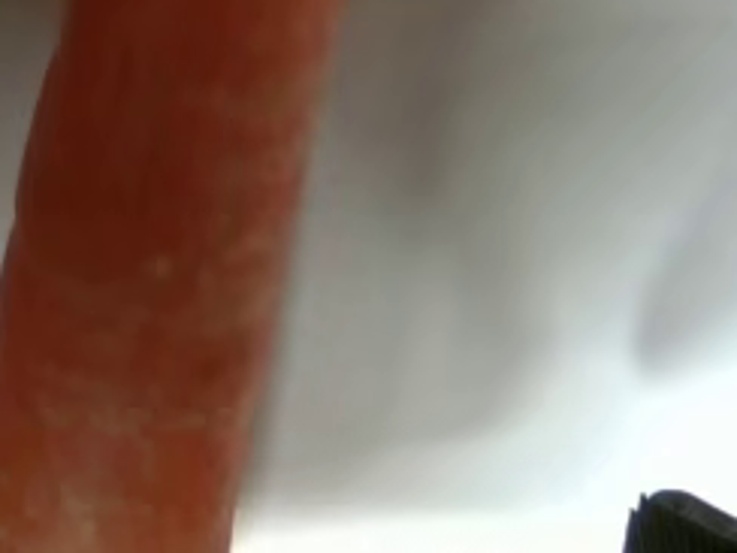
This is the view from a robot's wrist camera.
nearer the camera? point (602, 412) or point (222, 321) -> Point (222, 321).
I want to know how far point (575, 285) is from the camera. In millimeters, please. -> 110 mm.
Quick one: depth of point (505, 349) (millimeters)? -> 114 mm.
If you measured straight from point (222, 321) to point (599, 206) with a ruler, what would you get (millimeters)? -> 46 mm.
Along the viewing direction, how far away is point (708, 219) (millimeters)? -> 109 mm.
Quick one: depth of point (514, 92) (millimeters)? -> 93 mm.
